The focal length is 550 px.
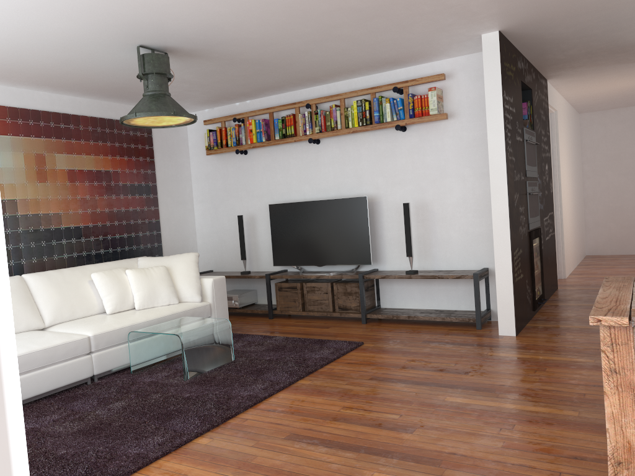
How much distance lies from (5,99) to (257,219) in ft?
9.25

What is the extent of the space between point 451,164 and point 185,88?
279 centimetres

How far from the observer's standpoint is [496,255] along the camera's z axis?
4.61 metres

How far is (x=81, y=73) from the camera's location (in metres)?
4.78

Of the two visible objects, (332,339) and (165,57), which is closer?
(165,57)

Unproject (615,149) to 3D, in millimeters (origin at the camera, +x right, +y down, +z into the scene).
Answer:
(5111, -1526, 9432)

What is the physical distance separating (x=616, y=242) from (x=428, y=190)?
5827mm

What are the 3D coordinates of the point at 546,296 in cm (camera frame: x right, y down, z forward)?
(245, 63, 590)

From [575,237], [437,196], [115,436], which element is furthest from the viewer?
[575,237]

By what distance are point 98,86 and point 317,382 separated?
356 cm

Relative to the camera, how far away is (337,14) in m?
3.80

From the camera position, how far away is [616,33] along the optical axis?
4790 mm

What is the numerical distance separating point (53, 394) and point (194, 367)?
976 millimetres

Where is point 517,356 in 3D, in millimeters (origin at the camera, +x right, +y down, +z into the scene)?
(1454, 863, 3997)

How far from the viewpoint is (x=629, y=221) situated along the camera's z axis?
9.42 metres

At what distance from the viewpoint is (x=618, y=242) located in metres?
9.52

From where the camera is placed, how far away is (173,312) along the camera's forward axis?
15.6 ft

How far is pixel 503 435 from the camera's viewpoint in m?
2.71

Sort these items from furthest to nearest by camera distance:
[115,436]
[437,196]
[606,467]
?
1. [437,196]
2. [115,436]
3. [606,467]

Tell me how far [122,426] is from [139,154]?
12.7ft

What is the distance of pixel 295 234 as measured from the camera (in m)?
6.04

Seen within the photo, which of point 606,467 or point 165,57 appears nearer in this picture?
point 606,467

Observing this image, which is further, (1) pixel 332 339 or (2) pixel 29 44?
(1) pixel 332 339
